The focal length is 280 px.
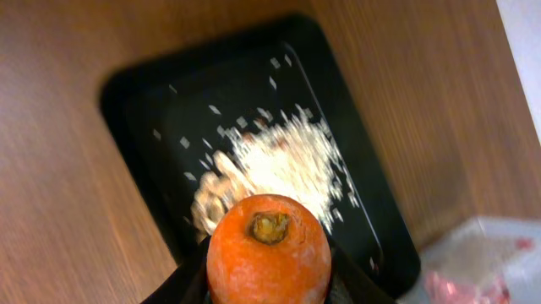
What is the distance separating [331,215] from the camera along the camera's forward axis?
0.27m

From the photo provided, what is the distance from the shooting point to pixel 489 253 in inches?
12.16

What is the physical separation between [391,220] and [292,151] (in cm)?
11.5

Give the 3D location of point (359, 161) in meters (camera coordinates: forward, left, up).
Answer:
(0.267, -0.086, -0.009)

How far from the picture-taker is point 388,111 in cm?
30.5

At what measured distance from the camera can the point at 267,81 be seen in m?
0.26

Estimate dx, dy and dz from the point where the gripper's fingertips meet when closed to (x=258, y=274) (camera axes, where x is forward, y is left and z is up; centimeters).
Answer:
(-2.8, 0.2, 0.4)

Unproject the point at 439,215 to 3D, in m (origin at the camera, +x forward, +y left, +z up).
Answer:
(0.316, -0.196, -0.073)

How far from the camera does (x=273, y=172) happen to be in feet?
0.83

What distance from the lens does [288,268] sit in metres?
0.07

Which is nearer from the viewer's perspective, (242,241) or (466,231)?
(242,241)

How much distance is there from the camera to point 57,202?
20.8 cm

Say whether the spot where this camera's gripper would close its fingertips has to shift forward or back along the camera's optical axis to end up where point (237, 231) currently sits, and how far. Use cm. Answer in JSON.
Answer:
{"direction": "back", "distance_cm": 1.9}

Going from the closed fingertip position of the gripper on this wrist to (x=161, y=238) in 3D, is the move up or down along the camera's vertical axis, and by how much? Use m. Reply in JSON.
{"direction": "down", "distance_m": 0.038}

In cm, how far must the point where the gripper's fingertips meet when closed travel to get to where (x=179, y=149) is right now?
16.4

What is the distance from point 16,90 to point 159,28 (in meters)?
0.12

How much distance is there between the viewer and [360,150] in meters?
0.26

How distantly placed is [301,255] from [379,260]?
0.25m

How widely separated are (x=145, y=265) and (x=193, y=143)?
0.352ft

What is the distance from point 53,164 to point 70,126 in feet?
0.10

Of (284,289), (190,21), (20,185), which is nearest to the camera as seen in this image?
(284,289)

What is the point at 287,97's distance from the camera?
26.8 centimetres

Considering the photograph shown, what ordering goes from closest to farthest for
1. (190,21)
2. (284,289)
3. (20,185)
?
(284,289)
(20,185)
(190,21)

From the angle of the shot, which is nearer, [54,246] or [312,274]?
[312,274]

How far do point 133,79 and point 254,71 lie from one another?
0.341ft

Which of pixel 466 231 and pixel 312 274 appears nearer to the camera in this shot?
pixel 312 274

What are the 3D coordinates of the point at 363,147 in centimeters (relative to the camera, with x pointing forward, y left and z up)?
(25.6, -8.7, 0.5)
